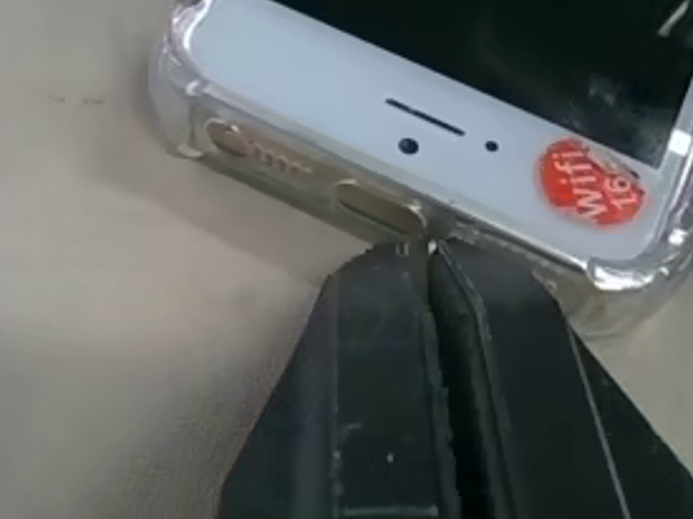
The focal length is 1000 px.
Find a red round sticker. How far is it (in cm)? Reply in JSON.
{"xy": [585, 180], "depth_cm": 10.9}
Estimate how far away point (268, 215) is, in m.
0.112
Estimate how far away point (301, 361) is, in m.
0.075
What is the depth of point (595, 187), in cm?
10.9
